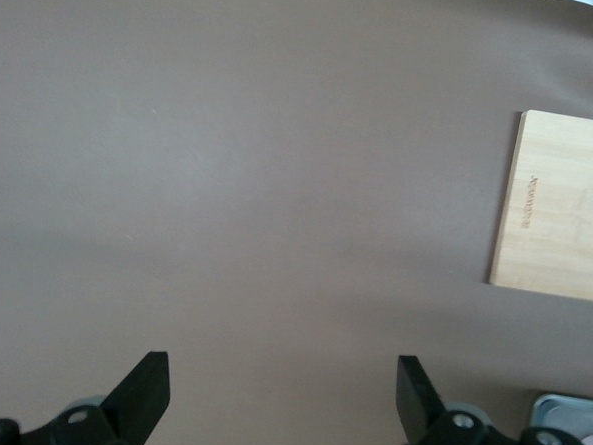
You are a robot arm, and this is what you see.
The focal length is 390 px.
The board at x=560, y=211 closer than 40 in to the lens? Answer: yes
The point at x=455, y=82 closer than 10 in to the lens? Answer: no
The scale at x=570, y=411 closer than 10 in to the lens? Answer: no
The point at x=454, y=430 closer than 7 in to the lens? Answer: yes
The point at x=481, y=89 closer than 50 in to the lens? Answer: yes
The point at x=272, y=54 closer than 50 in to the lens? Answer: yes
